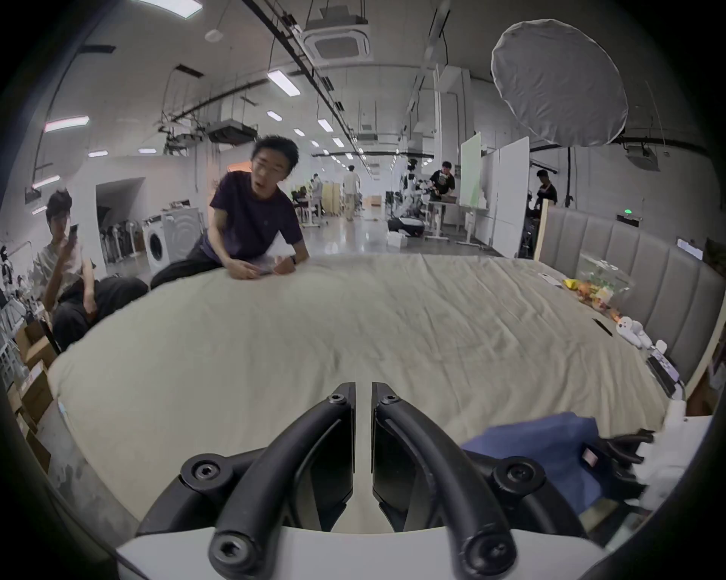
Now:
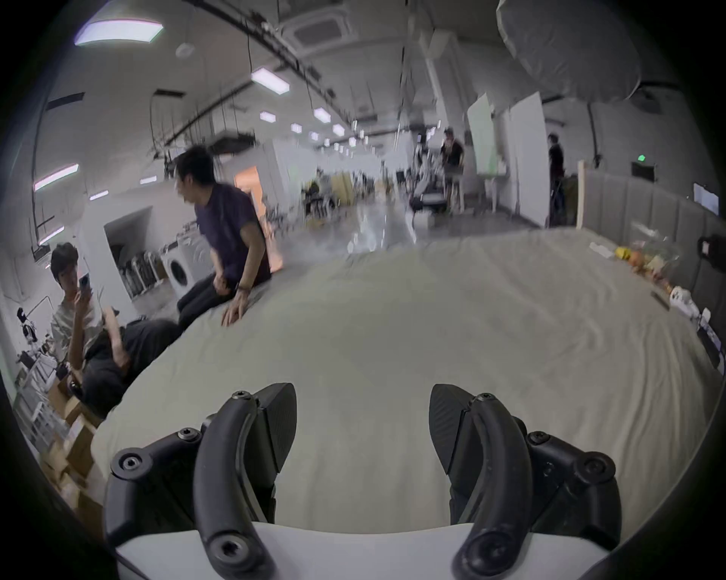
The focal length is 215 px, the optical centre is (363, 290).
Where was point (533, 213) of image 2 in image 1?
[504, 249]
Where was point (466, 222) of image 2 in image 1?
[438, 247]
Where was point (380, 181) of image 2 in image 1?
[368, 198]
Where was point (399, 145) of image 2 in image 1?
[394, 167]
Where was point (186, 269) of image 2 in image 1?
[164, 245]
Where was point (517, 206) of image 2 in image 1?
[490, 240]
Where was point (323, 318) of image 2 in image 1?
[273, 295]
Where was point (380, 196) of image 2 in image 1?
[365, 212]
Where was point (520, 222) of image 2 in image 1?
[492, 256]
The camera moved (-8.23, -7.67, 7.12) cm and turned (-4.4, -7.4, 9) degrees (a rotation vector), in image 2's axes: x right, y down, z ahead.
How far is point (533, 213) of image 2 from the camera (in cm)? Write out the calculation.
Same point in image 1: (504, 249)
Lens distortion: too large to triangulate
Estimated depth ≈ 222.0 cm
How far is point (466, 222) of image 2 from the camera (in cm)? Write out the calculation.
Same point in image 1: (438, 247)
Lens distortion: too large to triangulate
Estimated depth ≈ 315.7 cm
